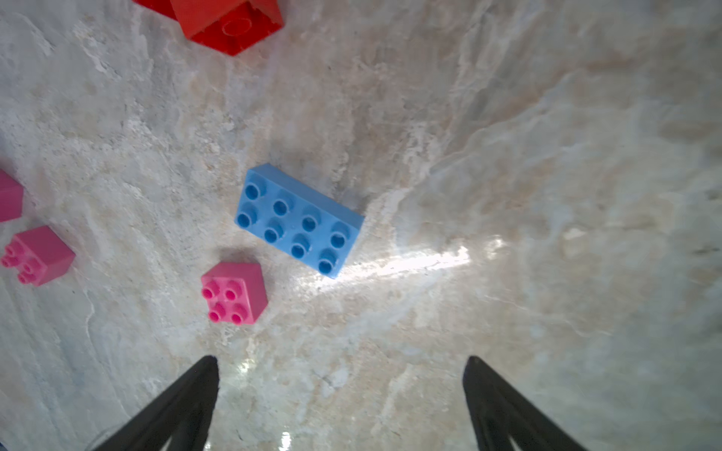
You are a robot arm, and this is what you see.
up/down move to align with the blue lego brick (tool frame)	up: 1.4 in
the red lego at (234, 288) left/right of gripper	left
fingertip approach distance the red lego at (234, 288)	2.3 in
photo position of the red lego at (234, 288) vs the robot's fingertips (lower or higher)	higher
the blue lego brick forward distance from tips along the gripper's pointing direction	2.1 in
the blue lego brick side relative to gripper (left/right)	left
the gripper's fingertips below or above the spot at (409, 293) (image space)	below
